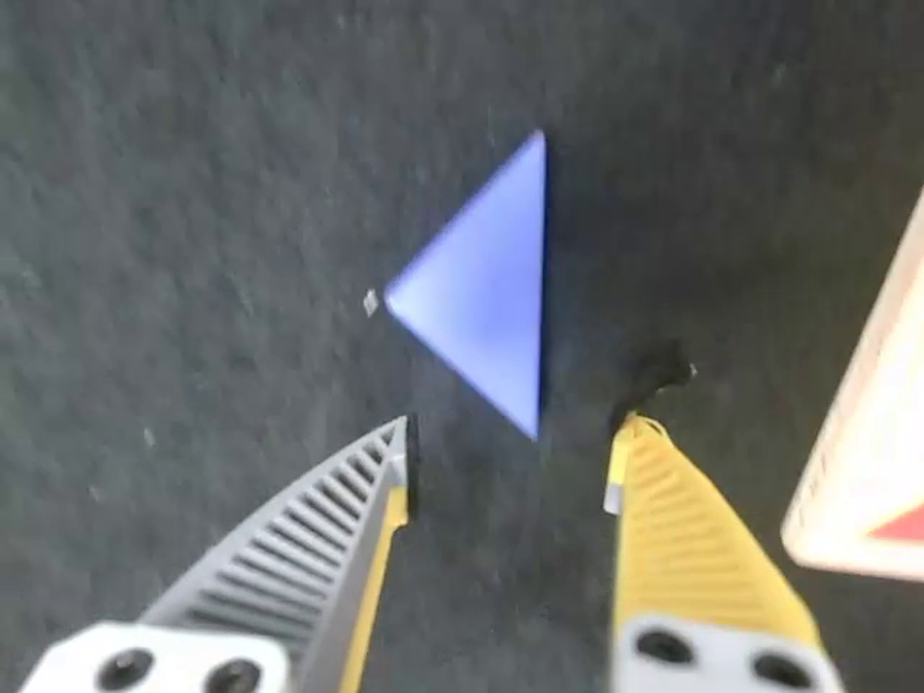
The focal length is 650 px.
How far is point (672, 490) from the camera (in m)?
0.11
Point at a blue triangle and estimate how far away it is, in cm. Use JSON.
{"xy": [469, 295], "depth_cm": 14.6}
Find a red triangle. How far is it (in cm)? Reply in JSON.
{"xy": [905, 527], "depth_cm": 17.1}
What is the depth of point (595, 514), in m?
0.17
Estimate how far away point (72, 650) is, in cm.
7.1
